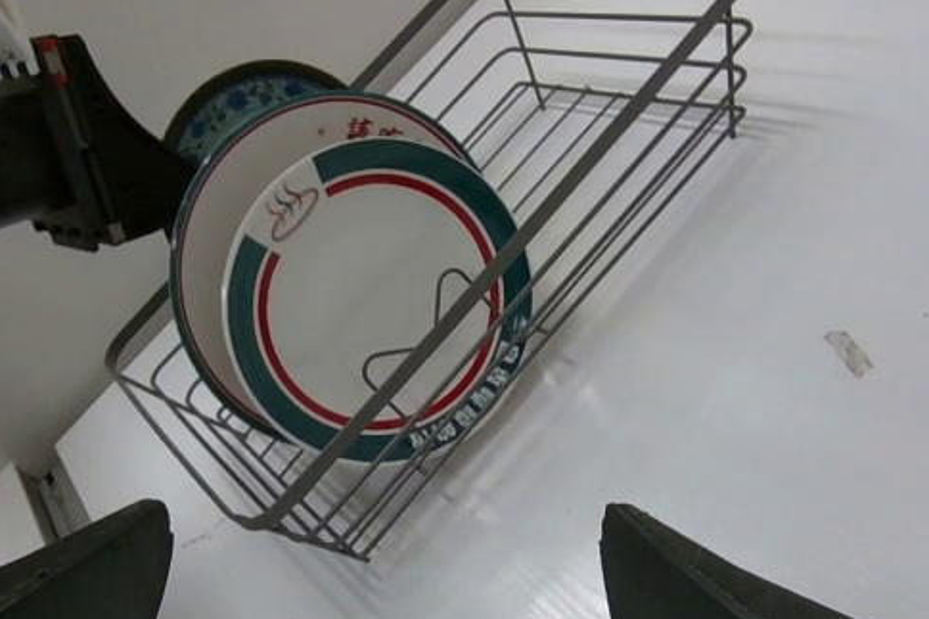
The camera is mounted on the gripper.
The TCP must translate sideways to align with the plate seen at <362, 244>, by 2 cm to the left.
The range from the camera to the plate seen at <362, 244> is 41 cm.
